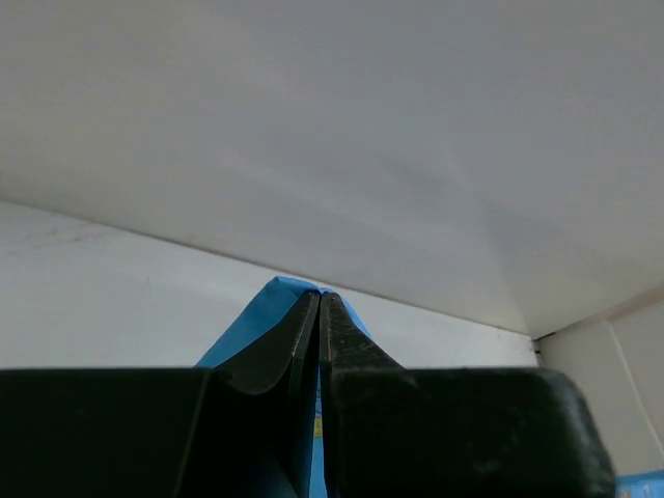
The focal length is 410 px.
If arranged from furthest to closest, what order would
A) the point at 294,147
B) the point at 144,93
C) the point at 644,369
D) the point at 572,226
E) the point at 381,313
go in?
the point at 644,369
the point at 381,313
the point at 572,226
the point at 294,147
the point at 144,93

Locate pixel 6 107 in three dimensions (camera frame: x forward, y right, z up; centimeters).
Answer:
(36.8, -30.1, 13.5)

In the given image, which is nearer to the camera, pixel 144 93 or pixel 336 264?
pixel 144 93

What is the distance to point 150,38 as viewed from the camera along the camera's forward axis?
12.59 inches

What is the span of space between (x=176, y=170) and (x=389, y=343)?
43.6cm

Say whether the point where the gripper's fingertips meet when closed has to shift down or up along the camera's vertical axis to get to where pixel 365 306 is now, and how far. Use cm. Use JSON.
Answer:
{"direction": "down", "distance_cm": 7.3}

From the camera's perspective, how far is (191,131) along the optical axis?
0.402 meters

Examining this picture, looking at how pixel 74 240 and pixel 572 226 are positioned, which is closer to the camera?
pixel 74 240

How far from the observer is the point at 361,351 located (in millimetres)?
89

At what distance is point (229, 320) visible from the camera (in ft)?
1.821

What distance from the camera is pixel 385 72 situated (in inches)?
13.92

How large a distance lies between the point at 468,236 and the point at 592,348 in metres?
0.512

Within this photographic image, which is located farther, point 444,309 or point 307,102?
point 444,309

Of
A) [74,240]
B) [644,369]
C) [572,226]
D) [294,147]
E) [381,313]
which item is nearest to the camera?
[294,147]

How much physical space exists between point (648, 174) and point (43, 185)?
0.712 meters

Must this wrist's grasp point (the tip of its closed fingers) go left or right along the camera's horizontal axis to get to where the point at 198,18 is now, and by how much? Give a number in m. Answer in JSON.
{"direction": "left", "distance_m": 0.098}

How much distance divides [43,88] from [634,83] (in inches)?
21.19

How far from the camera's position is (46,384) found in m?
0.033

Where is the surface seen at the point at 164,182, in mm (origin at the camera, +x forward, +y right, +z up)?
(463, -195, 83)

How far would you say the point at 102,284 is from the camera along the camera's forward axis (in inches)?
19.20

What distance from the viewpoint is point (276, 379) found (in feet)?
0.229

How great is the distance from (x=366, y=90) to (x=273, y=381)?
13.68 inches

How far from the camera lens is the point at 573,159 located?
457mm

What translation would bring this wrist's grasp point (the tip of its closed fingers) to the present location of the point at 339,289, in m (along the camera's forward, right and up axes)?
(0.537, 0.014, -0.043)

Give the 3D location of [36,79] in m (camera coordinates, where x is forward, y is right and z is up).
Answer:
(0.346, -0.257, 0.151)

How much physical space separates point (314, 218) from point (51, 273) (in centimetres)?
31.6

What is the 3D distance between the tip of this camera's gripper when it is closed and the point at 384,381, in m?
0.117
